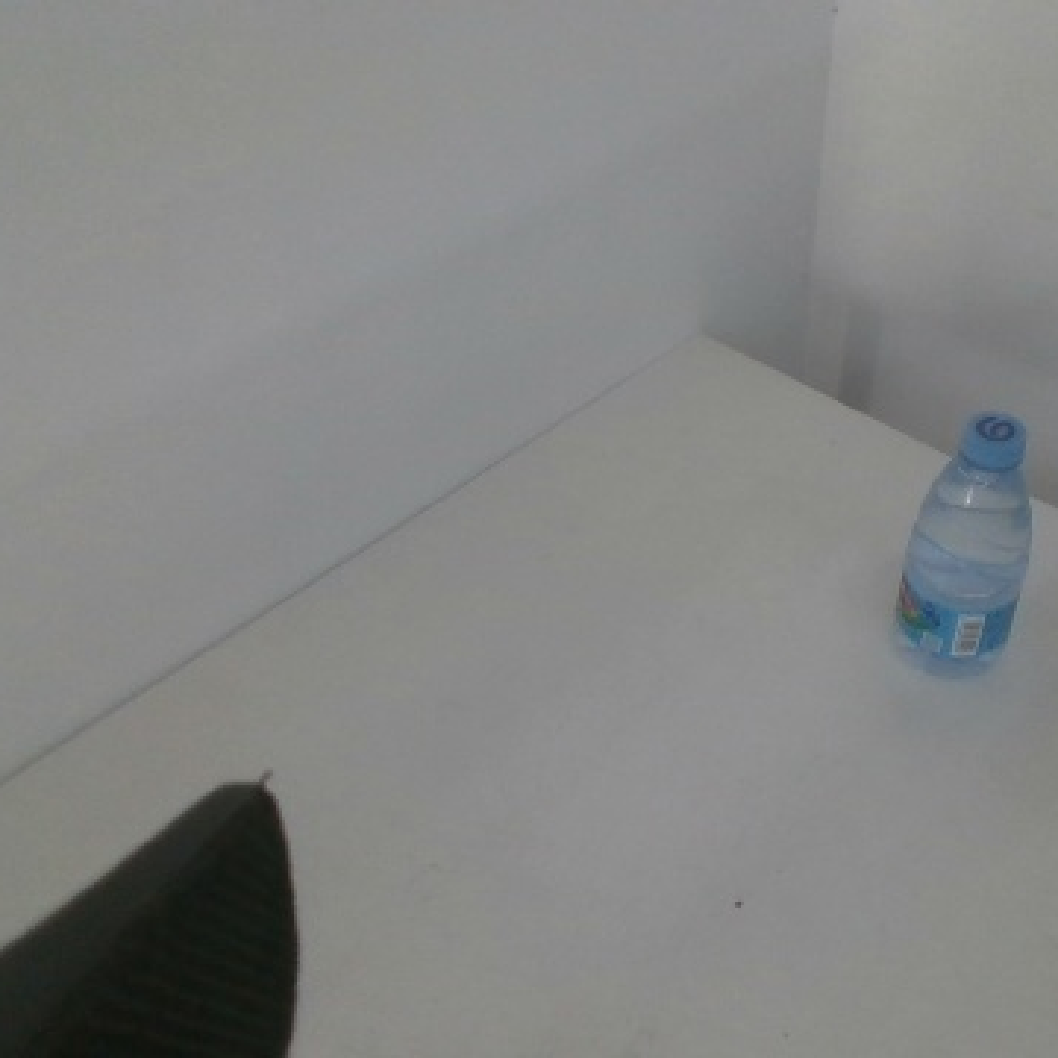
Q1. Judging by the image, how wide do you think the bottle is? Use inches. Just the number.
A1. 2.4

